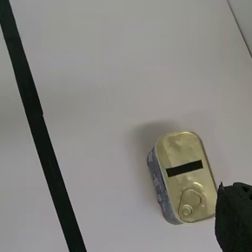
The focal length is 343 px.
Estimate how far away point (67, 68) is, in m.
0.422
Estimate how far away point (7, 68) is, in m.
0.407
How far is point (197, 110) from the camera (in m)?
0.444
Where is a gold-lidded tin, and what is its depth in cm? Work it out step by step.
Location: (185, 177)
Endpoints: (169, 133), (195, 222)
Size in the image = √((195 - 169)² + (222 - 133)²) = 93 px
Real size ≈ 9.9 cm
Distance = focal length × real size / size in the image = 343 × 9.9 / 93 = 36.5 cm
